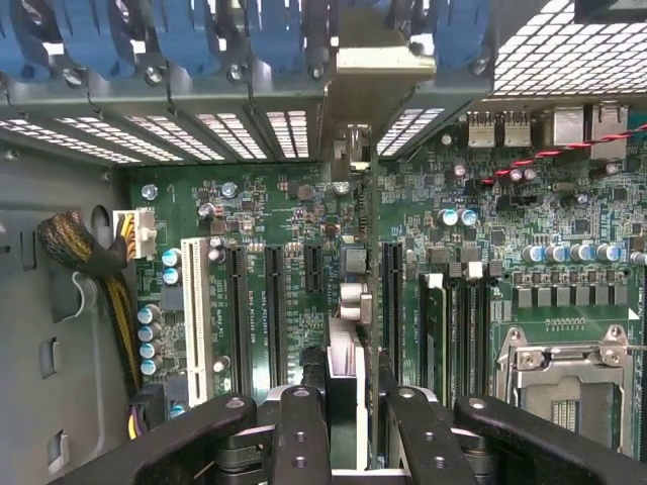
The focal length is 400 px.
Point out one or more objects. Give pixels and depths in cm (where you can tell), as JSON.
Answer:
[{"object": "gpu", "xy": [356, 304]}, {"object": "blue clips", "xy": [202, 41], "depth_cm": 8.5}]

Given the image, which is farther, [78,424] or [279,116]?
[78,424]

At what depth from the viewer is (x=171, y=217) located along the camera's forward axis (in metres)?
0.208

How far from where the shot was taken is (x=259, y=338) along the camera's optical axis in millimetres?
211

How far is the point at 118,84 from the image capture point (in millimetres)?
98

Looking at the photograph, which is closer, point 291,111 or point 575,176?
point 291,111

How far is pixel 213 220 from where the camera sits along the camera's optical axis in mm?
207

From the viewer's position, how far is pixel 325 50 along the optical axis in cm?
9.6

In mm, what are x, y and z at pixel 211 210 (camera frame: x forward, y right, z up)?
(205, -57, 19)

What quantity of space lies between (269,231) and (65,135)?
101 mm

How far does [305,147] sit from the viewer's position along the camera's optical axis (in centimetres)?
16.9

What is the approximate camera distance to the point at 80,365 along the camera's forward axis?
6.77 inches

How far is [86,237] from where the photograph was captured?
0.143m

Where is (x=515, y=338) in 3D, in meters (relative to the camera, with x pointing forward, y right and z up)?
(0.215, 0.105, -0.050)

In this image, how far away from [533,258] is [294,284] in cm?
12.4

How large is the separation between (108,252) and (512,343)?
20.1 cm

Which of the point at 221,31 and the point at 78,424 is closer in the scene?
the point at 221,31

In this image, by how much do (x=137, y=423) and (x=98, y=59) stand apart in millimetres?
162
